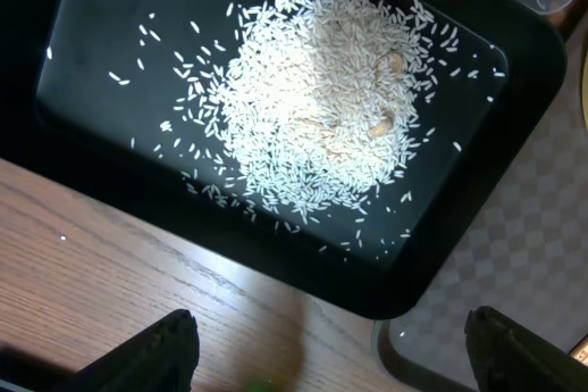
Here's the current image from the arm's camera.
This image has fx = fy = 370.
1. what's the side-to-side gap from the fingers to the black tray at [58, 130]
left: 167mm
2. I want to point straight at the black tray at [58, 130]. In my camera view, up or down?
up
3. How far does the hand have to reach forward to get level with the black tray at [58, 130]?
149mm
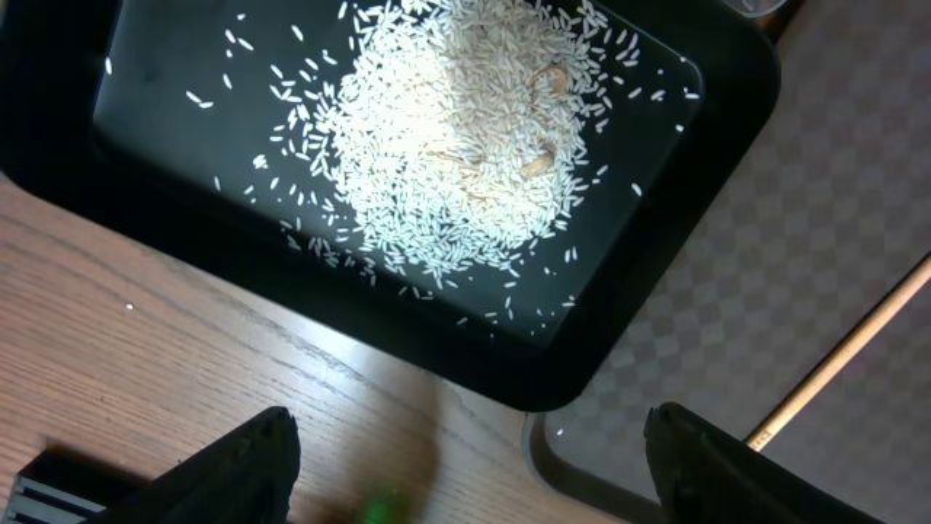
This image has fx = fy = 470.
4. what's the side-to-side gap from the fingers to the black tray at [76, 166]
left: 179mm
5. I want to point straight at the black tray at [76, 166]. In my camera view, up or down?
up
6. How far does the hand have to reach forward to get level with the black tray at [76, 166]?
140mm
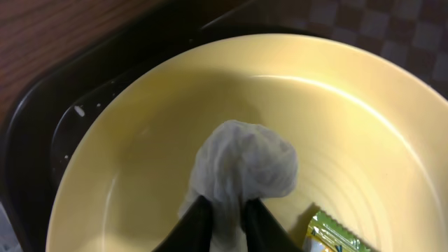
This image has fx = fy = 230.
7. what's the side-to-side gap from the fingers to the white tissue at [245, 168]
right: 9mm
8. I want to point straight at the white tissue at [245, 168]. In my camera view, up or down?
up
